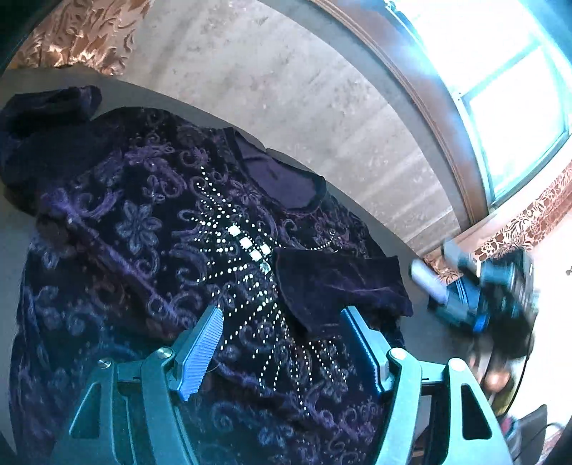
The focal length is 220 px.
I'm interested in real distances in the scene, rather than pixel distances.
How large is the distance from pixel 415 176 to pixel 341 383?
0.635m

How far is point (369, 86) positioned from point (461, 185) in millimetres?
509

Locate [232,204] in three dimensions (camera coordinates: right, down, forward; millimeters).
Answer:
(-50, -41, 212)

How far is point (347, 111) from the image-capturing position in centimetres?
43.9

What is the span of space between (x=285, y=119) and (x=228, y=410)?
547 mm

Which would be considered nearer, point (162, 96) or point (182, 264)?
point (182, 264)

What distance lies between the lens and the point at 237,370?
0.443 feet

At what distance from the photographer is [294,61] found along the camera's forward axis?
0.347 meters

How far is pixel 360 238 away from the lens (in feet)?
1.200

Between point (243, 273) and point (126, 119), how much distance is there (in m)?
0.204

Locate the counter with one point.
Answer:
(21, 250)

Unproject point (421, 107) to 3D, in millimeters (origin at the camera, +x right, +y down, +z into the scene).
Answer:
(357, -354, 391)

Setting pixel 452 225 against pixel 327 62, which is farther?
pixel 452 225

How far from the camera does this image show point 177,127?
20.4cm

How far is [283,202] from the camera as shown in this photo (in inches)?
10.73

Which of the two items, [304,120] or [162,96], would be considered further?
[304,120]

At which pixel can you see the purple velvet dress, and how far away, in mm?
(186, 250), 158 mm

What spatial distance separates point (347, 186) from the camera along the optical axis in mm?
622

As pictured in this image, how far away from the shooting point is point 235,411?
114mm
